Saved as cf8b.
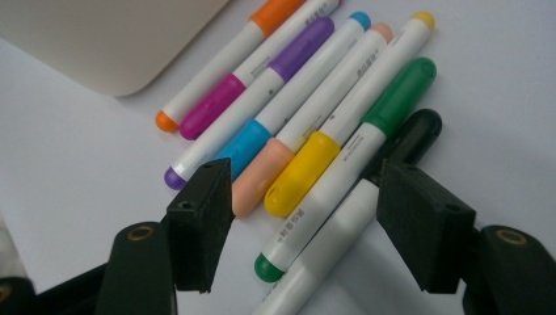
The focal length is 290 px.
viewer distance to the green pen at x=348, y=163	13.9 cm.
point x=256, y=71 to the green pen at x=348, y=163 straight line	8.0 cm.
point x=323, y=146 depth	14.4 cm.
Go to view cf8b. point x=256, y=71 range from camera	17.2 cm.
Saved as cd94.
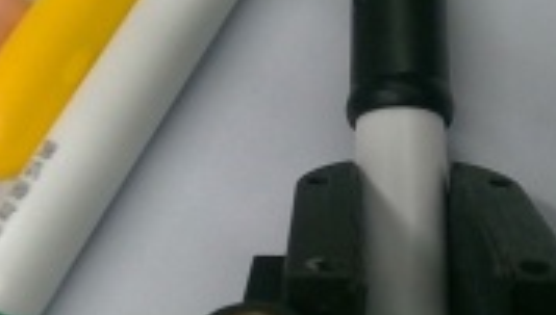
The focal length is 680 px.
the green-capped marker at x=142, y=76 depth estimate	12.0 cm.
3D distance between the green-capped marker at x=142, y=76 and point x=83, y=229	2.8 cm.
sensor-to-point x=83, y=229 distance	11.9 cm.
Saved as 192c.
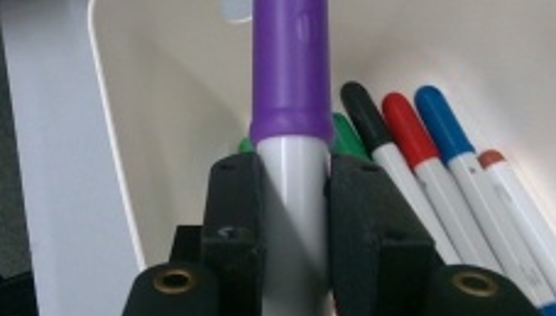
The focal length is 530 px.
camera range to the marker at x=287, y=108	10.6 cm.
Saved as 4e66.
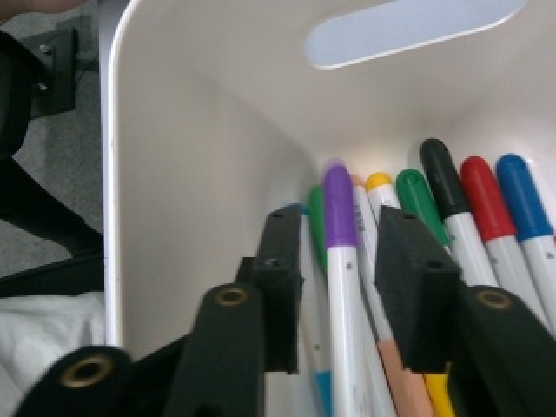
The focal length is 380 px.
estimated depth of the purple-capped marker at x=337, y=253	17.8 cm.
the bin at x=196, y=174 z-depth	12.1 cm.
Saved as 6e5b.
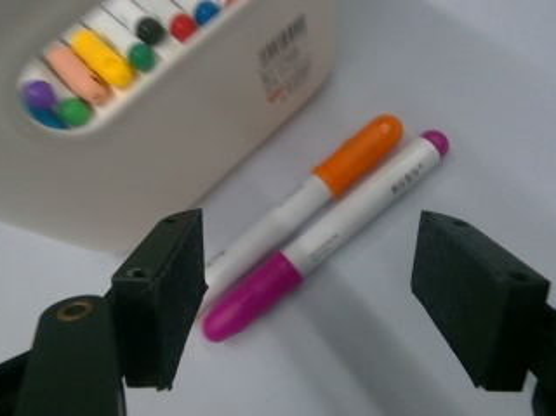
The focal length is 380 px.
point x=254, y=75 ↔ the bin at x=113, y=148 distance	6.0 cm.
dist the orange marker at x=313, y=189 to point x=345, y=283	4.4 cm.
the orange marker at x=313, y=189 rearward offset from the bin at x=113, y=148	4.9 cm.
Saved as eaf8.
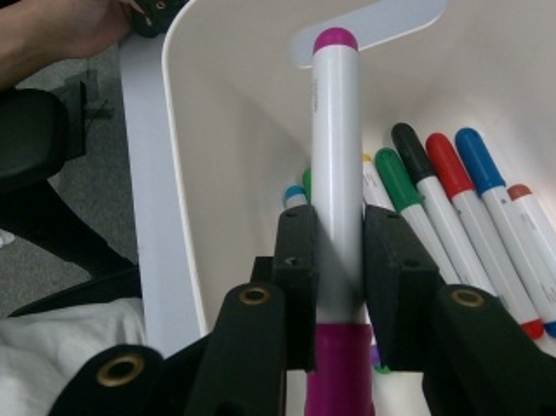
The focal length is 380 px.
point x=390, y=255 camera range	7.8 cm.
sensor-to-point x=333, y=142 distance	11.0 cm.
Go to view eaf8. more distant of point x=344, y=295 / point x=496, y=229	Point x=496, y=229.
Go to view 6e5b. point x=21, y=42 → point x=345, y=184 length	12.9 cm.
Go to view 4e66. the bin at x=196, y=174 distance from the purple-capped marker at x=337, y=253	8.5 cm.
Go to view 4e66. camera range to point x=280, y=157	19.3 cm.
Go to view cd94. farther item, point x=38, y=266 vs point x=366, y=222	Point x=38, y=266.
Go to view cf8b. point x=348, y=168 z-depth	13.8 cm.
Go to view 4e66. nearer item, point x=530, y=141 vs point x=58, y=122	Point x=530, y=141.
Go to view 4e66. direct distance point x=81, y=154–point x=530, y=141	116.2 cm.
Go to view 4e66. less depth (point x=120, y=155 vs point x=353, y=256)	Point x=120, y=155.
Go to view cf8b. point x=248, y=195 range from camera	14.7 cm.
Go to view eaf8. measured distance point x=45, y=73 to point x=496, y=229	162.5 cm.
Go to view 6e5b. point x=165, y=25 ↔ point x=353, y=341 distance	20.4 cm.
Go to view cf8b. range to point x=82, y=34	15.0 cm.
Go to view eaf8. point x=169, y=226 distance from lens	28.6 cm.
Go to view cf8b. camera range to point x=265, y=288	14.3 cm.
